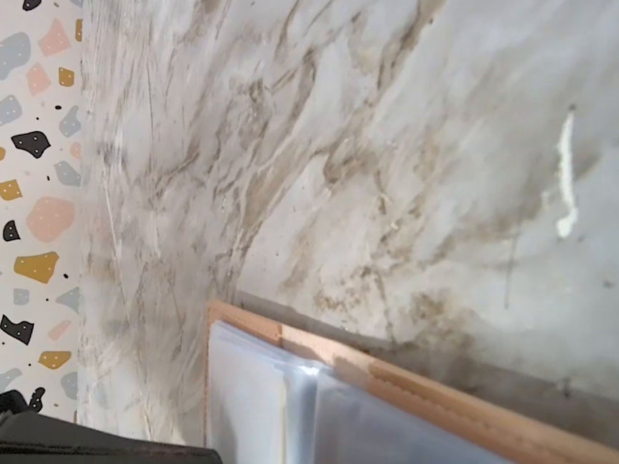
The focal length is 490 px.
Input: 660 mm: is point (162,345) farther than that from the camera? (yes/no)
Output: No
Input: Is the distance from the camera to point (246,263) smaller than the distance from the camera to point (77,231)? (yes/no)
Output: Yes
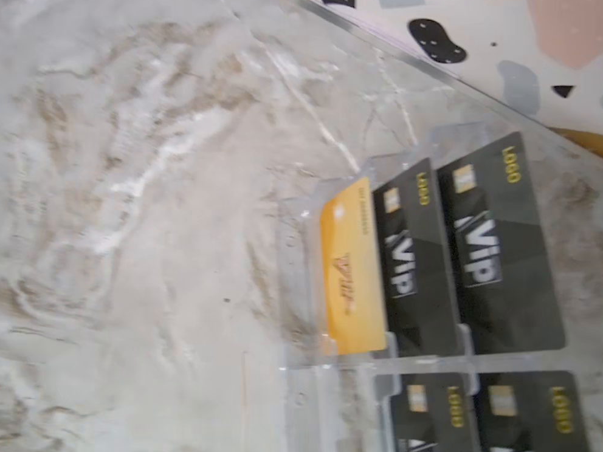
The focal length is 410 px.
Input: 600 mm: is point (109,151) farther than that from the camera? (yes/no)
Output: No
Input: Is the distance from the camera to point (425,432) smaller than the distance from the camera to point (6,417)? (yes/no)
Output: Yes
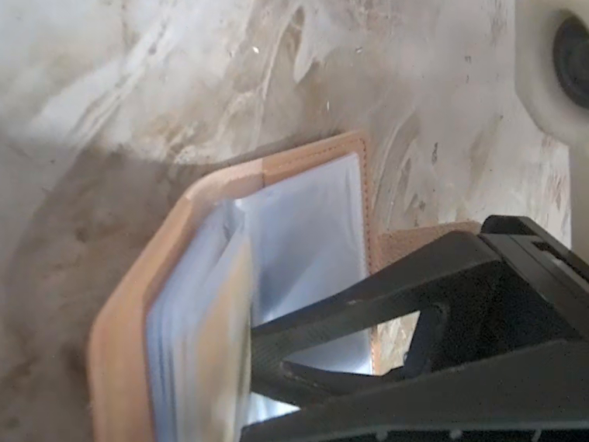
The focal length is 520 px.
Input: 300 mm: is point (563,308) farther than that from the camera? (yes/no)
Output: No
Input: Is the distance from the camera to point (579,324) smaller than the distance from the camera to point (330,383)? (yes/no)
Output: Yes
